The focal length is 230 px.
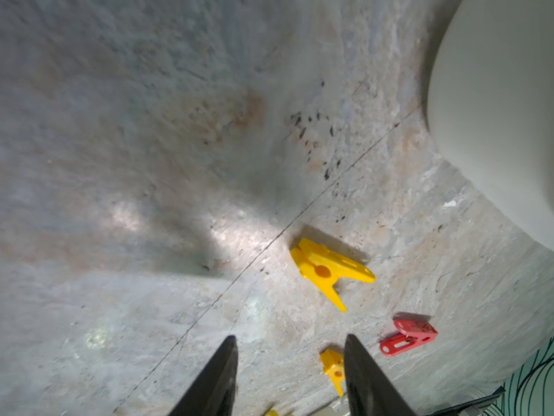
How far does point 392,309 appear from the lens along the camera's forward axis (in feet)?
0.583

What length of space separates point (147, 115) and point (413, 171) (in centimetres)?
12.2

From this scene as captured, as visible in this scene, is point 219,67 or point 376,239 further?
point 376,239

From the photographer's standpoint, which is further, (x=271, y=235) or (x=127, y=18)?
(x=271, y=235)

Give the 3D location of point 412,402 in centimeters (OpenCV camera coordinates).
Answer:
(18.7, 24.9, 30.2)

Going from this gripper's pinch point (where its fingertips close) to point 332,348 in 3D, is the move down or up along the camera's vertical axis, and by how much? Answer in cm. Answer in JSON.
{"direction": "down", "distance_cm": 4.9}

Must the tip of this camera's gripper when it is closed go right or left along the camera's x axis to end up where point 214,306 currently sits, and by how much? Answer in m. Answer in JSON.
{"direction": "left", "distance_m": 0.038}

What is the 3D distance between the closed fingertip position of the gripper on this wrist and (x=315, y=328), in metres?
0.069

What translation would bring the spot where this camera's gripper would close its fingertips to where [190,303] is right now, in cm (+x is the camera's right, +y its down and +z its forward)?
(-4.7, -0.9, 2.1)

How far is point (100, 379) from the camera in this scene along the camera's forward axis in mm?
119

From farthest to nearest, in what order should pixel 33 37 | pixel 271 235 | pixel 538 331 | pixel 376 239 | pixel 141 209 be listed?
pixel 538 331
pixel 376 239
pixel 271 235
pixel 141 209
pixel 33 37

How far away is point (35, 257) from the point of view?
8.6cm

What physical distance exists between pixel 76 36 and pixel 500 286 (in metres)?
0.349

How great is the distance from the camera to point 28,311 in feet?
0.307

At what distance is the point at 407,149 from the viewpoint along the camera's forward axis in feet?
0.370

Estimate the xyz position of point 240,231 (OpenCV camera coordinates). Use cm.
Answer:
(-1.6, 1.0, 10.6)

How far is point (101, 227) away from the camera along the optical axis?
0.288 feet

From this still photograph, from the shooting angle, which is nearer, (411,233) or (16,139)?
(16,139)

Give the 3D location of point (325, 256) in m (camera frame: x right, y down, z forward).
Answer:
(0.024, 0.023, 0.113)

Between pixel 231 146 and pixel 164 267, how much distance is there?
0.057 metres

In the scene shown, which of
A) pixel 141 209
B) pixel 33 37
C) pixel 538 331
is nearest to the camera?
pixel 33 37

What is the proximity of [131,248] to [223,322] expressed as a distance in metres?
0.061

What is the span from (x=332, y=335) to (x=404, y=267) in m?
0.069

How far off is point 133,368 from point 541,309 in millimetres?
495

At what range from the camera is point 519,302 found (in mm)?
268

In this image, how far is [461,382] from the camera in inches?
13.46

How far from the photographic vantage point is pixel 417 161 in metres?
0.118
